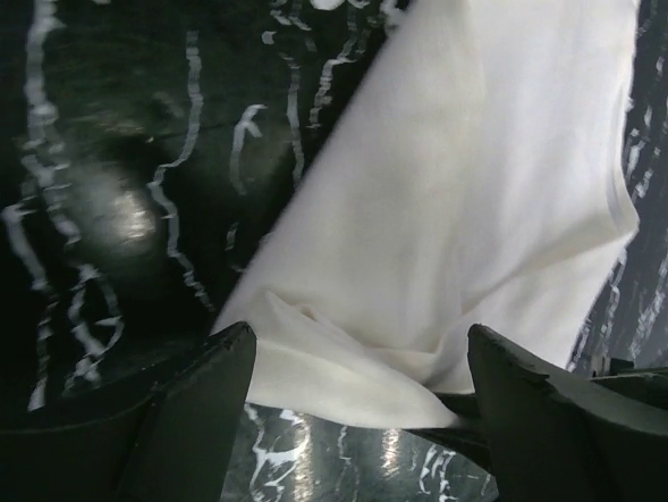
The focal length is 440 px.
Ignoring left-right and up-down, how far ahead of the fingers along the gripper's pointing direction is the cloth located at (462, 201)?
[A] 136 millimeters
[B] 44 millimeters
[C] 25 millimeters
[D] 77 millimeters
[D] 77 millimeters
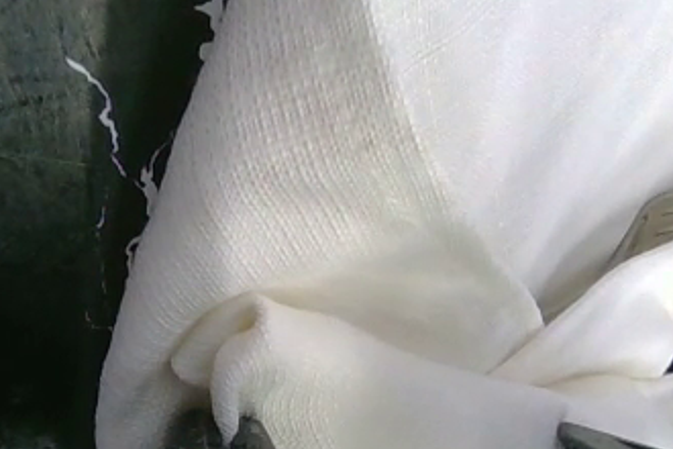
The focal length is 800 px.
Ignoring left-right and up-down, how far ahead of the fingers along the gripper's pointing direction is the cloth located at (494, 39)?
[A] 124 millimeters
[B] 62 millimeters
[B] 62 millimeters
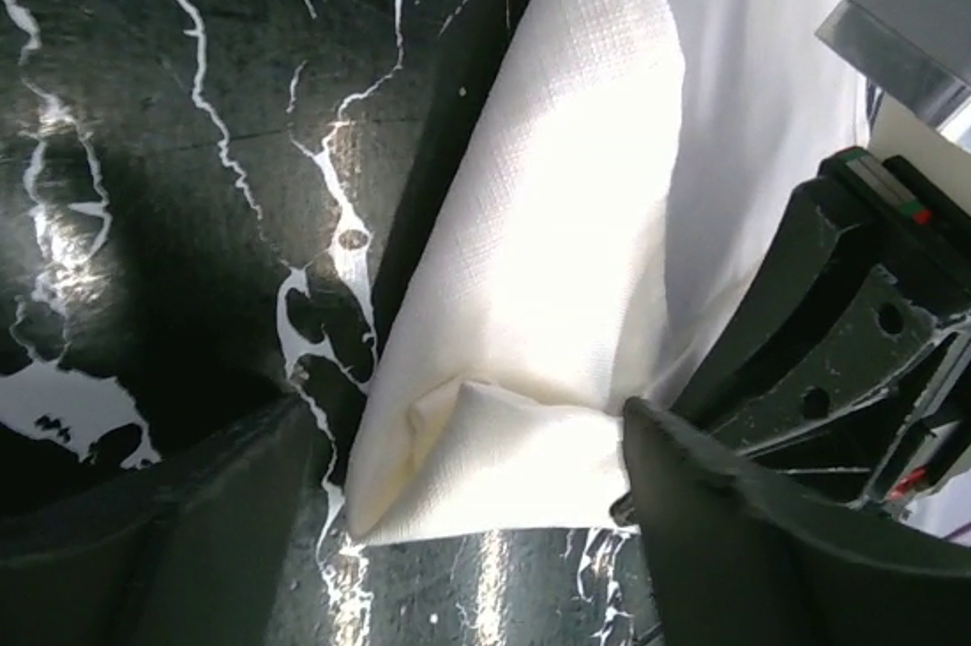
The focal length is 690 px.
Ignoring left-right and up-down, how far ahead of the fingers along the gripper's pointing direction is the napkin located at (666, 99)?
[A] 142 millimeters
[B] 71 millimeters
[B] 71 millimeters
